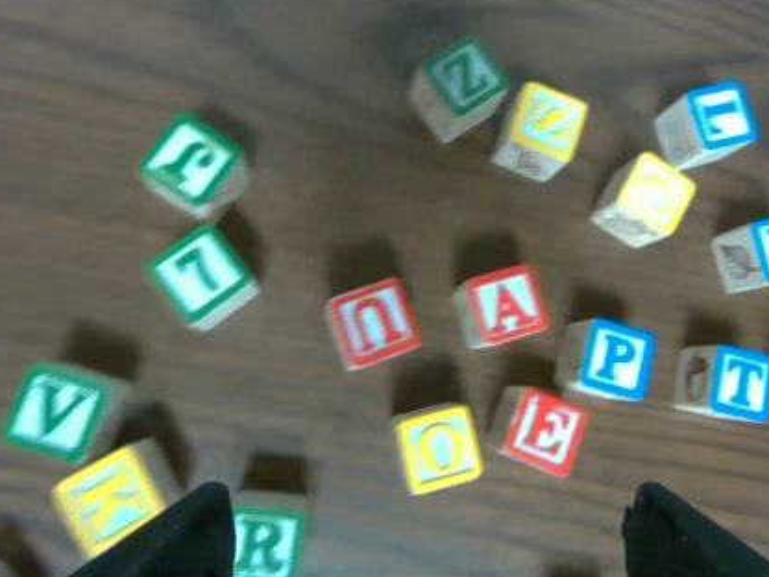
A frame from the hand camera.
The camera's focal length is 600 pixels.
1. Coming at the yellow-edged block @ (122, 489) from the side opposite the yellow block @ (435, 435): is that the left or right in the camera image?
left
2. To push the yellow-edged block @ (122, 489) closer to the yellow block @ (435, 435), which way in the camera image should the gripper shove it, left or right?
right
